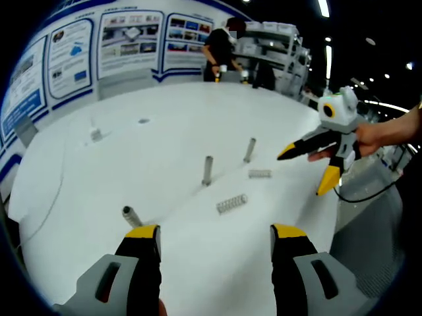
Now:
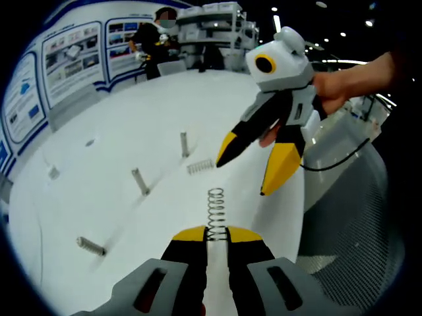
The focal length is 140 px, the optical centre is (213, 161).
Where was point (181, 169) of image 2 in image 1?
[242, 171]
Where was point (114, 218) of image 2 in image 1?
[165, 198]
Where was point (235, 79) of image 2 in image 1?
[286, 104]
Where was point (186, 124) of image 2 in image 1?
[246, 133]
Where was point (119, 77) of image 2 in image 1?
[172, 70]
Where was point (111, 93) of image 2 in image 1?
[163, 83]
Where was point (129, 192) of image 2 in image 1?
[187, 178]
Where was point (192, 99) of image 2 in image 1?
[250, 112]
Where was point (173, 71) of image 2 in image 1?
[229, 80]
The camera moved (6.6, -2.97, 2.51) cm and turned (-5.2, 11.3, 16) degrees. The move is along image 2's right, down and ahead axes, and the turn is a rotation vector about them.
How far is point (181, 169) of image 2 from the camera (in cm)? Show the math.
In image 1: (242, 171)
Lens distortion: small
Corrected for the turn = (242, 171) rotated by (5.2, -11.3, -16) degrees = (214, 154)
Shift in x = 214 - 181 = 33 px
Pixels from centre = 214 - 213 = 1 px
Depth = (focal length × move right - pixels from centre × move ahead) / shift = (140 × 6.6 - 1 × 2.51) / 33 = (924 - 2.51) / 33 = 921.49 / 33 = 27.9 cm
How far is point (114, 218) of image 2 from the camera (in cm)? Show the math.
In image 1: (165, 198)
Lens distortion: too large to triangulate
Depth by eye ≈ 17.9 cm
